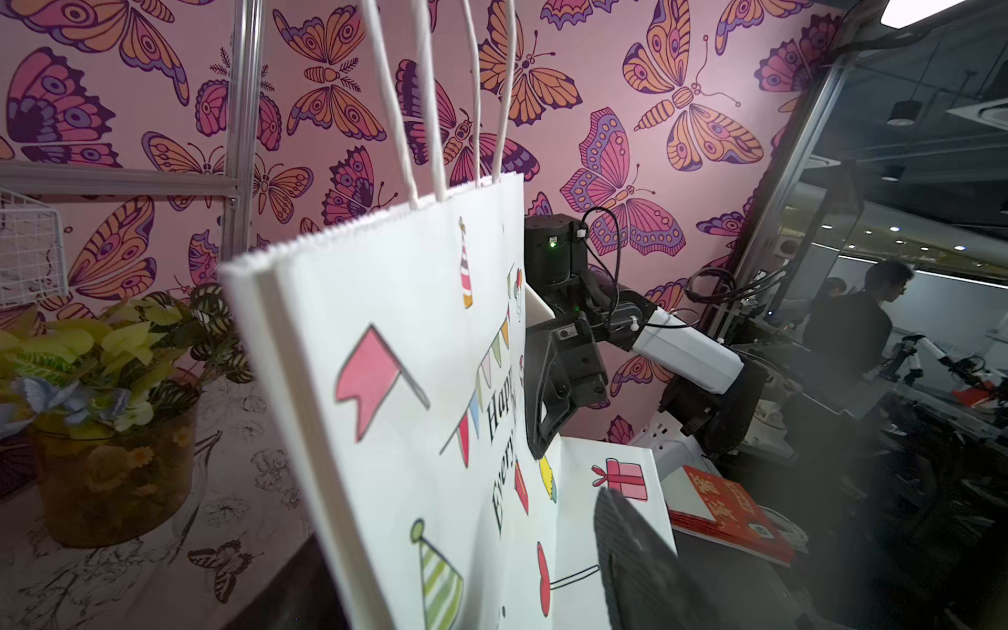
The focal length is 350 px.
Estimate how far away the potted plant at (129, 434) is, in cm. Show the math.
Physical size ≈ 28.6 cm
Opposite edges: (111, 306), (144, 533)
Size in the image = √((144 − 111)² + (533 − 306)²) = 229 px
Depth = focal length × physical size / size in the image = 350 × 28.6 / 229 = 43.7 cm
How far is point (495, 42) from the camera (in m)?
0.627
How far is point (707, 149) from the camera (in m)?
0.634
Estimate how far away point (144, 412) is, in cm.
44.5
